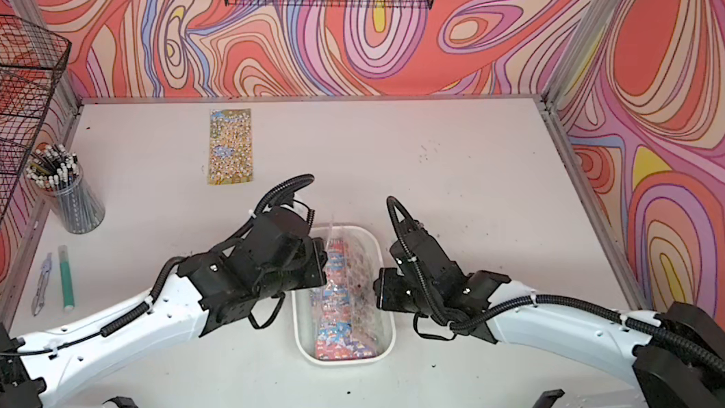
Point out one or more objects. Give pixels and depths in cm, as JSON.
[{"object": "mesh pen cup", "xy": [81, 216], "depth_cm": 96.0}]
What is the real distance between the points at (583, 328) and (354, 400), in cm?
41.7
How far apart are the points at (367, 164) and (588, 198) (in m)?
0.49
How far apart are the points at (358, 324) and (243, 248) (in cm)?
30.7
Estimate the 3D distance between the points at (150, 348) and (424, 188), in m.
0.71
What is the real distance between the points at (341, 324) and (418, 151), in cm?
45.2
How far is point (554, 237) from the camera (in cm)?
98.9
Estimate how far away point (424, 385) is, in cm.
82.6
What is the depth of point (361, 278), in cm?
88.5
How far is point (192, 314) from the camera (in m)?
0.52
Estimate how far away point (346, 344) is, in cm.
82.3
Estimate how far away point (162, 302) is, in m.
0.52
